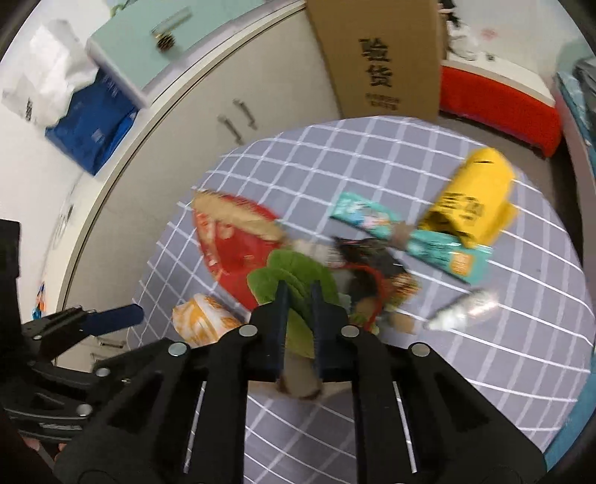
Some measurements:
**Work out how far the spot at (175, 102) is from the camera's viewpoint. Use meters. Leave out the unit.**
0.410

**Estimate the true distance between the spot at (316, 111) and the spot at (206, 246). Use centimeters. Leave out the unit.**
85.4

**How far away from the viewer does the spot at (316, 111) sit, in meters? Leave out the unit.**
0.870

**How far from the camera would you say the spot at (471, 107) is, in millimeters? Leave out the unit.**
808

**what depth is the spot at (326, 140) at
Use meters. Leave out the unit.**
0.258

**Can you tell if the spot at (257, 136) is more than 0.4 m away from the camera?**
yes

